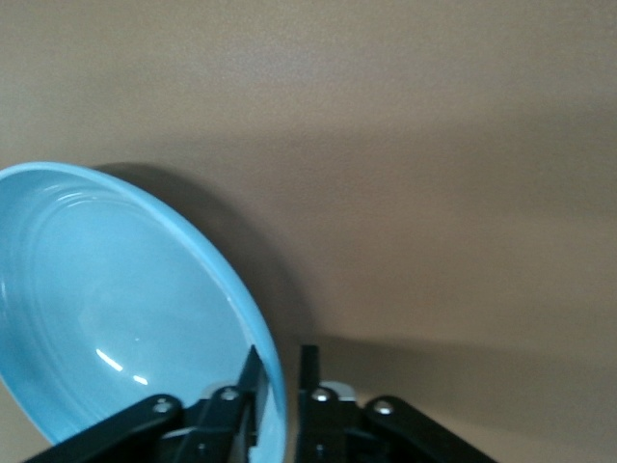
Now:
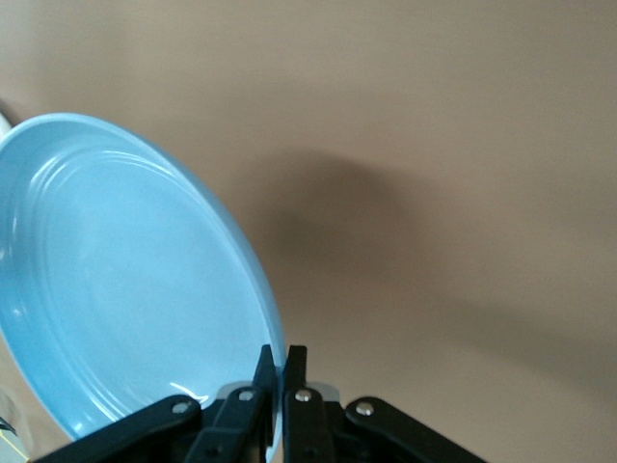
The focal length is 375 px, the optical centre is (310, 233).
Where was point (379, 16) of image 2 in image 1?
out of view
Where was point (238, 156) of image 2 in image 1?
out of view
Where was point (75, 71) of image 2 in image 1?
out of view
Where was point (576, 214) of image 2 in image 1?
[144, 148]
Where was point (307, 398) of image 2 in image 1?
on the gripper
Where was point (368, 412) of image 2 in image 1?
on the gripper
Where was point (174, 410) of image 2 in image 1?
on the gripper
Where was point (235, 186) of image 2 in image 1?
out of view
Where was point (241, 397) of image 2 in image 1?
on the gripper
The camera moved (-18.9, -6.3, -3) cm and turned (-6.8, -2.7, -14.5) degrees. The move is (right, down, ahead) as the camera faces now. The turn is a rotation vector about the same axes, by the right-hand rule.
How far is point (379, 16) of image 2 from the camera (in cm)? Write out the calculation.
Same point in image 1: out of view, so can't triangulate
Depth by eye ≈ 20.7 cm
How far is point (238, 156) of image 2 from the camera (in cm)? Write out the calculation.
Same point in image 1: out of view, so can't triangulate
Depth by eye ≈ 28.6 cm
